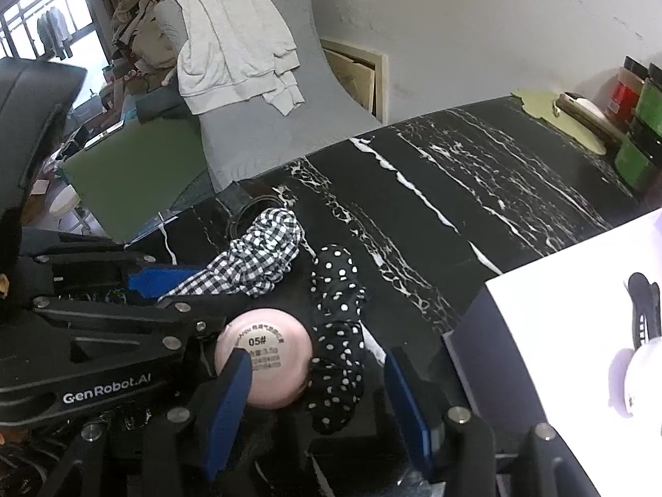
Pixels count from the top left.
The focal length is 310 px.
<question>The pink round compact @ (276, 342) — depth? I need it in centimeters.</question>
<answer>14.3 centimeters, roughly.</answer>
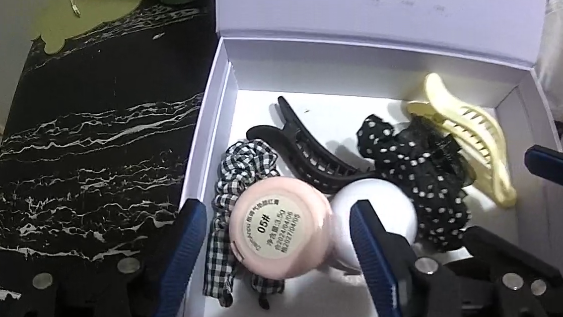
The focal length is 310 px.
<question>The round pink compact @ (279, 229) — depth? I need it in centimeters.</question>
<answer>13.3 centimeters, roughly.</answer>
